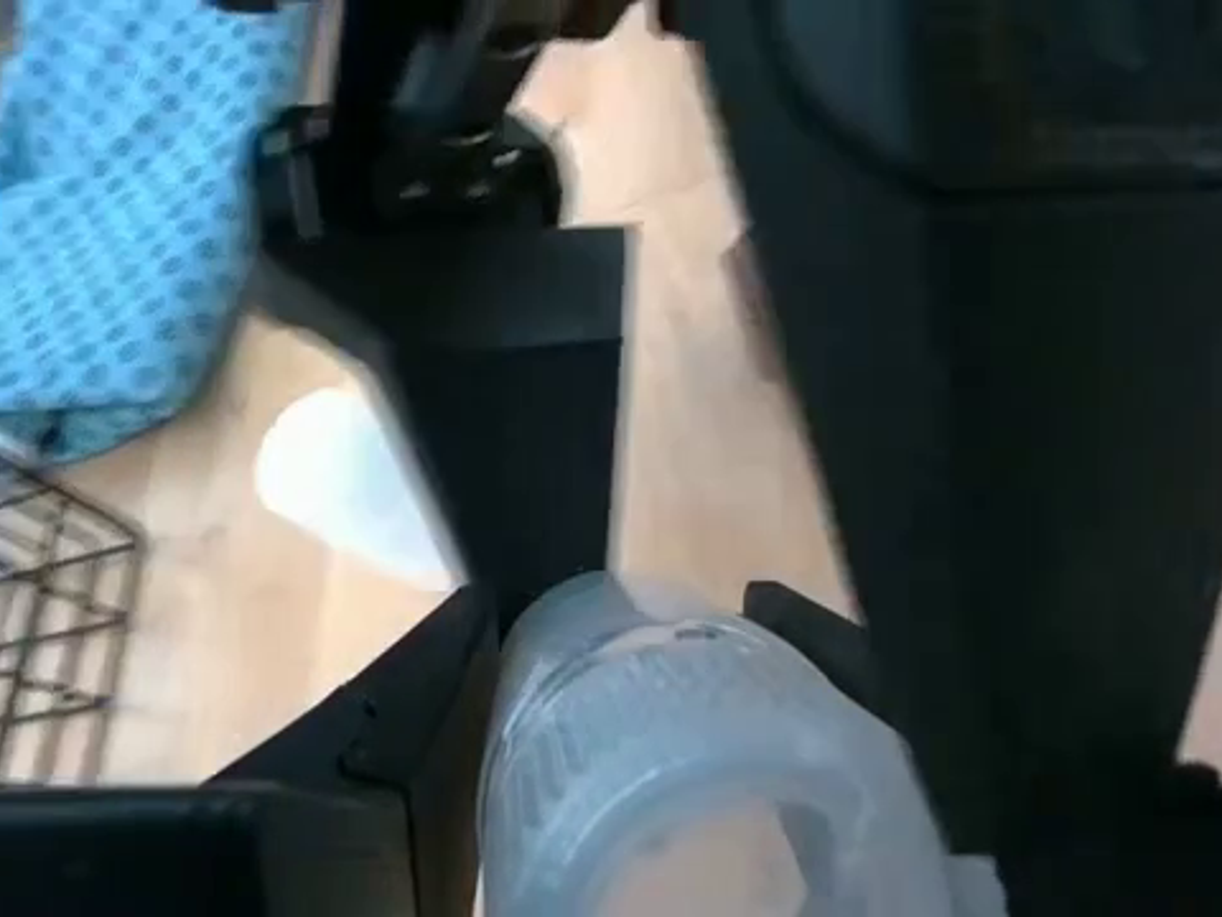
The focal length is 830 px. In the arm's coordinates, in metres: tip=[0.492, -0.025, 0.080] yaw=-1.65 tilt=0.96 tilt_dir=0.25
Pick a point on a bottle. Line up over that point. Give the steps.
Bottle: at (683, 750)
Spot straight below the gripper: (625, 611)
Gap right in the picture: about 0.015 m
Gap up in the picture: about -0.025 m
Picture right, in the arm's axes = (cos(yaw), sin(yaw)) = (cos(-1.65), sin(-1.65)) = (-0.079, -0.997)
Picture up, in the arm's axes = (-sin(yaw), cos(yaw)) = (0.997, -0.079)
Move = gap right * picture right + gap up * picture up = 0.015 * (-0.079, -0.997) + (-0.025) * (0.997, -0.079) = (-0.026, -0.013) m
New position = tip + move = (0.492, -0.025) + (-0.026, -0.013) = (0.466, -0.038) m
Length of the move = sqrt((-0.026)^2 + (-0.013)^2) = 0.029 m
Lined up before the move (within 0.02 m)? 0.029 >= 0.02, so no
